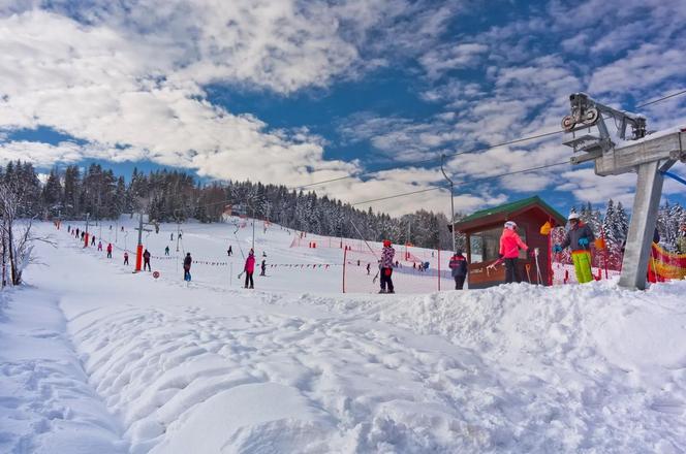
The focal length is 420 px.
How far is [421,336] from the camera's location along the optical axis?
268 inches

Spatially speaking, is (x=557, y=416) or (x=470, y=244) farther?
(x=470, y=244)

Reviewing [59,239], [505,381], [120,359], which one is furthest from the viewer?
[59,239]

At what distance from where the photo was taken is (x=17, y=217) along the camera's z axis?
19938 mm

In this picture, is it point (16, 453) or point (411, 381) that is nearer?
point (16, 453)

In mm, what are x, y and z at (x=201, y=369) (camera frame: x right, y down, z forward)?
(-1566, 1589, 4707)

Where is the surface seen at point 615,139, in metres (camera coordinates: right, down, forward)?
(5.33, -1.71, 8.30)

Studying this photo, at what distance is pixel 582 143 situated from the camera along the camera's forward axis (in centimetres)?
865

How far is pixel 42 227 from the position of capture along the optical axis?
70.1 m

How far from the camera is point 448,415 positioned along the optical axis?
3.60 m

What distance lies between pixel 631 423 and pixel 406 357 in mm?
2423

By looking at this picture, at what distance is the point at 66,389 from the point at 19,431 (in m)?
1.48

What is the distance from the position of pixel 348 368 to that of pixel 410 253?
152 ft

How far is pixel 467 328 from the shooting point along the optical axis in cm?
695

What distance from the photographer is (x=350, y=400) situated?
383 cm

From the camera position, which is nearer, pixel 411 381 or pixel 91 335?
pixel 411 381

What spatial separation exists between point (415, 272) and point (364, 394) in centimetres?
3372

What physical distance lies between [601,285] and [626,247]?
86cm

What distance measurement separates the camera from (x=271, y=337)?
21.6ft

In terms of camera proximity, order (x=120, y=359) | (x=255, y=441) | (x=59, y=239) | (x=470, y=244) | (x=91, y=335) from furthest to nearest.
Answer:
(x=59, y=239)
(x=470, y=244)
(x=91, y=335)
(x=120, y=359)
(x=255, y=441)

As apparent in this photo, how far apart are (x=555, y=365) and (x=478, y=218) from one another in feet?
47.5

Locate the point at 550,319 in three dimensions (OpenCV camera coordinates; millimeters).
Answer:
(3150, 1406, 6445)

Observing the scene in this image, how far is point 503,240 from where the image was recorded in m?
10.3
